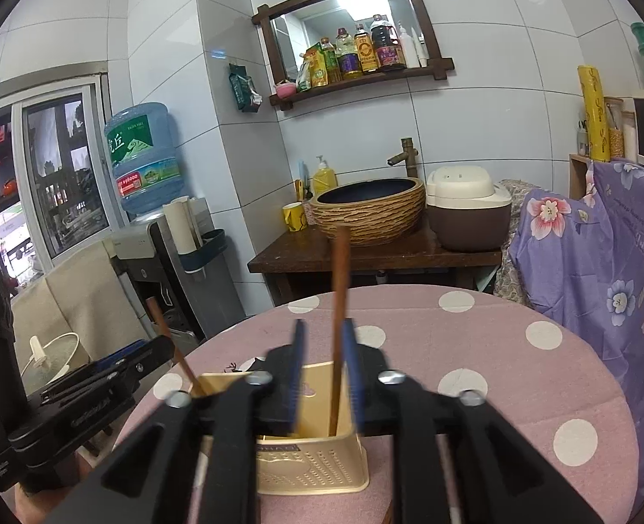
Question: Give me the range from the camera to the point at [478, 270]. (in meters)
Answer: Maybe 0.645 meters.

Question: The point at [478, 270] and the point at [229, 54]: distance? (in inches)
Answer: That's roughly 45.2 inches.

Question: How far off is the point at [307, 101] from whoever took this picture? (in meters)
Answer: 1.003 meters, roughly.

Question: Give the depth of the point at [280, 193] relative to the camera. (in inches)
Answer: 43.3 inches from the camera.

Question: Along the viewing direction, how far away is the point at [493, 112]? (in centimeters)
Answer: That's 75.5 centimeters.

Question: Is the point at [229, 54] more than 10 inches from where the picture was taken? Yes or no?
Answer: Yes.

